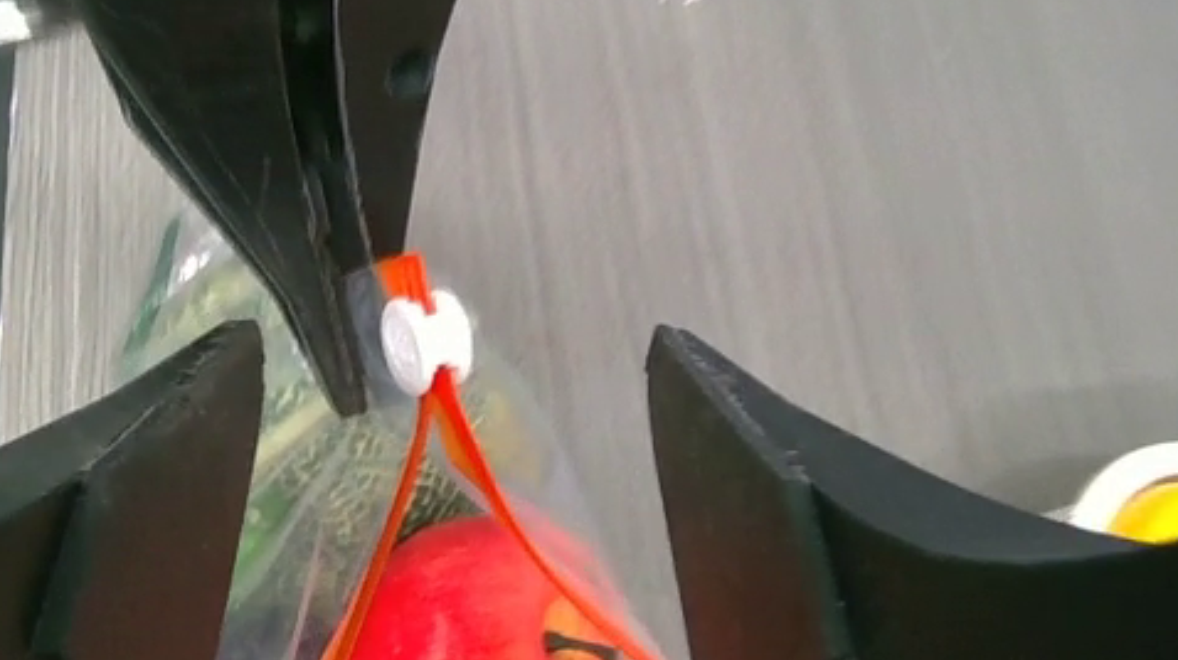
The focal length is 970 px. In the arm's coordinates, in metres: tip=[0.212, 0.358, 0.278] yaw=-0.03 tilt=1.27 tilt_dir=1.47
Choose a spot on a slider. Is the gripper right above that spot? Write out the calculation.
Slider: pixel (417, 336)
Spot straight below the gripper: (444, 359)
Error right in the picture ≈ -0.005 m
Error up in the picture ≈ 0.003 m
Picture right, in the arm's axes = (cos(yaw), sin(yaw)) = (cos(-0.03), sin(-0.03)) = (1.000, -0.030)
Picture up, in the arm's axes = (-sin(yaw), cos(yaw)) = (0.030, 1.000)
Move = error right × picture right + error up × picture up = -0.005 × (1.000, -0.030) + 0.003 × (0.030, 1.000) = (-0.005, 0.003) m
Target = tip + move = (0.212, 0.358) + (-0.005, 0.003) = (0.207, 0.361) m
Distance to move = √((-0.005)² + 0.003²) = 0.006 m
Lined up (within 0.02 m)? 0.006 < 0.02, so yes
